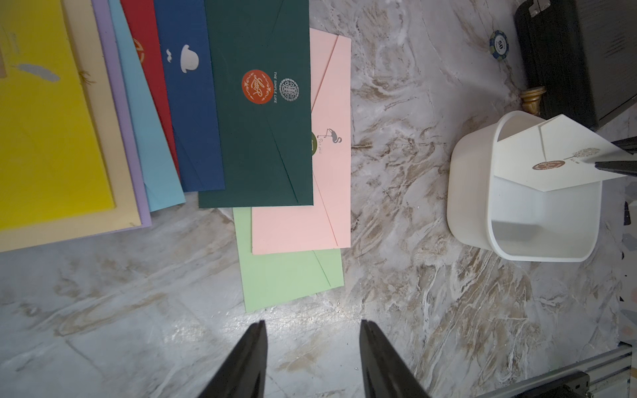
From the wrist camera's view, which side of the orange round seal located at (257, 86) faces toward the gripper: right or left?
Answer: Right
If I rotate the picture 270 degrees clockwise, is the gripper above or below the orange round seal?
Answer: Above
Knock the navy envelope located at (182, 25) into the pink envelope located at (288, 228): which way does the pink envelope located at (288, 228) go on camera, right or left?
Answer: Right
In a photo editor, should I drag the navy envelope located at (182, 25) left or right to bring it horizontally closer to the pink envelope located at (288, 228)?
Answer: Right
